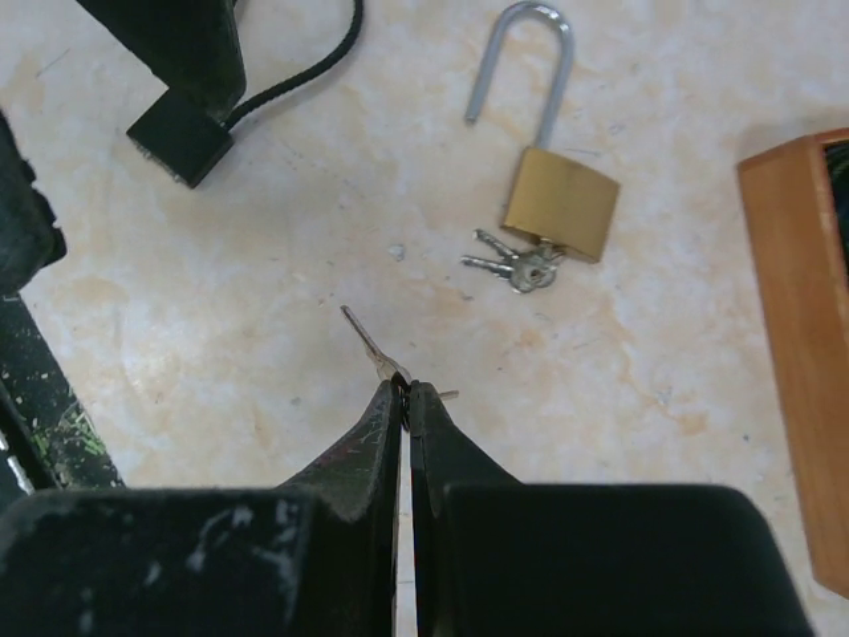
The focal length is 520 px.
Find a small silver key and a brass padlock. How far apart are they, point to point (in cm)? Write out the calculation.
Small silver key: at (528, 271), depth: about 26.9 cm
Brass padlock: at (561, 199), depth: about 26.7 cm
Difference across the image: about 4.0 cm
Depth difference = 26.9 - 26.7 = 0.2 cm
Straight-line distance = sqrt(difference across the image^2 + depth difference^2) = sqrt(4.0^2 + 0.2^2) = 4.0 cm
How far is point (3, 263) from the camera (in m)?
0.06
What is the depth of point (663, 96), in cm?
29.9
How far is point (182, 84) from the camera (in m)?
0.12
